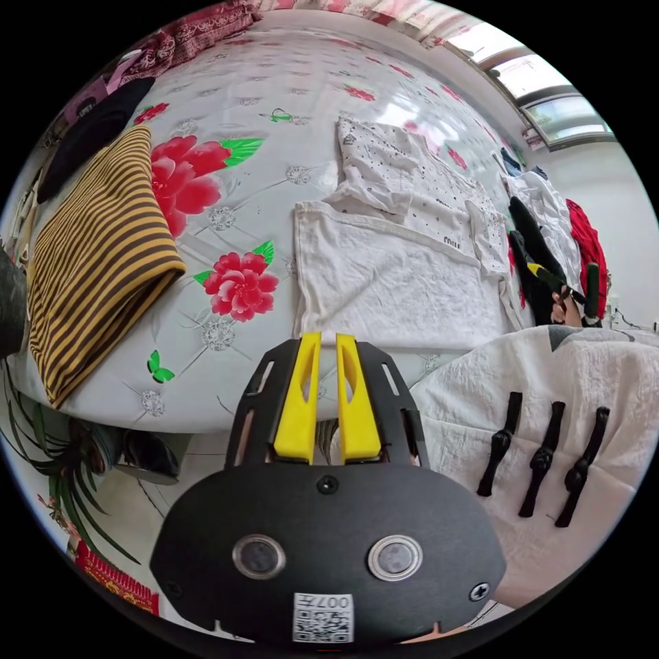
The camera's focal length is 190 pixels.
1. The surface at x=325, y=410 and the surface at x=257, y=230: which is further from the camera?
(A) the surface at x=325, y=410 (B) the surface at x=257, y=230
(A)
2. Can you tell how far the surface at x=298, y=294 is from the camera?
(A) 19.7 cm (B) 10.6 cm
(A)
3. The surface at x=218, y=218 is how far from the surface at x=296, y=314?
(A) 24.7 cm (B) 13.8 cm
(B)
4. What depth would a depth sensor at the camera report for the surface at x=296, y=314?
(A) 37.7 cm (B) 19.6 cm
(B)
